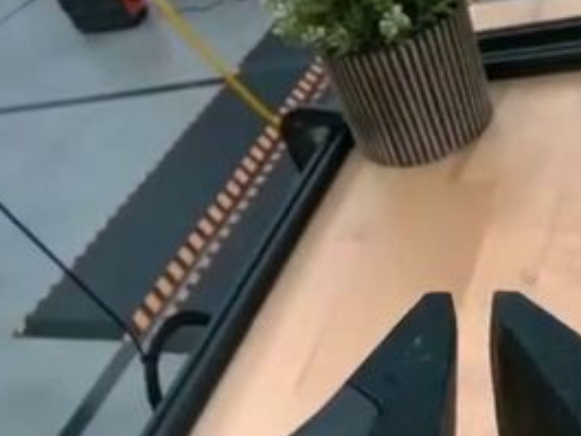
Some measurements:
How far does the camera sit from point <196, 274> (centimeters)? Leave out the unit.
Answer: 211.5
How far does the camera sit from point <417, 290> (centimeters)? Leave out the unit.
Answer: 48.9
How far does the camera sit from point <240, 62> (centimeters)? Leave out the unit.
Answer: 328.0
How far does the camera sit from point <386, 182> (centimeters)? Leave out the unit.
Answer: 60.2
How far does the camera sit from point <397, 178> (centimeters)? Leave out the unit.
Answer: 60.1
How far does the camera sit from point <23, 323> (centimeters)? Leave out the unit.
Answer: 238.2
